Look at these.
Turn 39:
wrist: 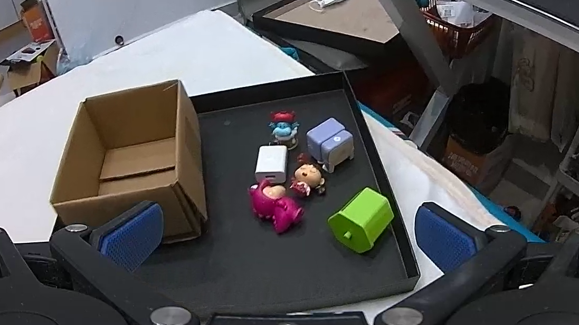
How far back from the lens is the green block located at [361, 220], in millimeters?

about 376 mm

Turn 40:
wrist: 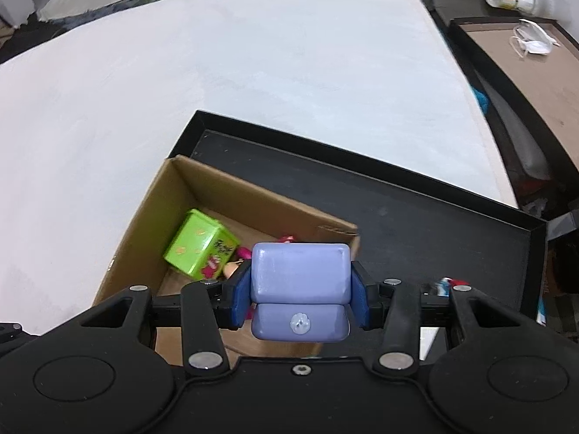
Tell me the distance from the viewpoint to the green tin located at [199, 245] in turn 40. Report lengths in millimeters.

about 250 mm

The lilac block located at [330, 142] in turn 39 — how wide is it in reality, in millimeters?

about 56 mm

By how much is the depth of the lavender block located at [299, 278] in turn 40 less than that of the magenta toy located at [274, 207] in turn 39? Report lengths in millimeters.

312 mm

